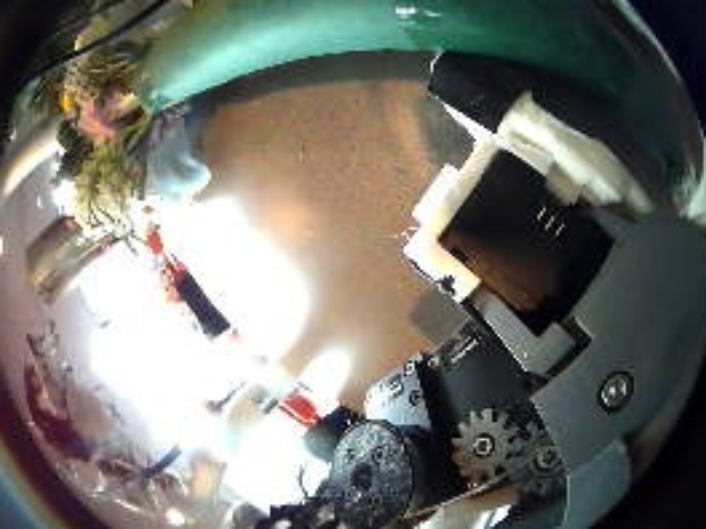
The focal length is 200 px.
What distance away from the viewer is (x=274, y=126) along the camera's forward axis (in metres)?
0.085

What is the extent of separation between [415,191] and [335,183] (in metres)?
0.037

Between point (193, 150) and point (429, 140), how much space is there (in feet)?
0.648

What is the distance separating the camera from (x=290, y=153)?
9.0cm

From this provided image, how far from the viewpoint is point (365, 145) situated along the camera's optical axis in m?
0.072

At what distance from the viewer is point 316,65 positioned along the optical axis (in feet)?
0.192

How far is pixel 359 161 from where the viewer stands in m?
0.077

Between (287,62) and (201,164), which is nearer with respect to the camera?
(287,62)

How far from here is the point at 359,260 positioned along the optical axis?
0.108 m

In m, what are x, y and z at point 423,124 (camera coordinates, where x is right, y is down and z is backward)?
(0.025, -0.048, -0.058)

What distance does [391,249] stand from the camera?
0.094 meters

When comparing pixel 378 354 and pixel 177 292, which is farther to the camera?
pixel 177 292

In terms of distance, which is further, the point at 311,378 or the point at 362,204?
the point at 311,378

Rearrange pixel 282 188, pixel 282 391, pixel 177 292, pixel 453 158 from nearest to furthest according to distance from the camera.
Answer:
pixel 453 158 < pixel 282 188 < pixel 282 391 < pixel 177 292

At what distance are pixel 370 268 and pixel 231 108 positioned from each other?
132 mm

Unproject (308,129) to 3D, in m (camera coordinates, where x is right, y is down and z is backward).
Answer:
(-0.020, -0.061, -0.078)

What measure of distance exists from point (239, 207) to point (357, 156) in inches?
4.30

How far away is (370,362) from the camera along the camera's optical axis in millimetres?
167

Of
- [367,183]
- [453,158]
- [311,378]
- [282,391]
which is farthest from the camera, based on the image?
[282,391]

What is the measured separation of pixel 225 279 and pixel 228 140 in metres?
0.197

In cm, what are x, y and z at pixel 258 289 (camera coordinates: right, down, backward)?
(-10.0, 2.8, -20.1)

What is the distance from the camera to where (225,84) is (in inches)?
3.16

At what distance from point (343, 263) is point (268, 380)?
18.04 inches
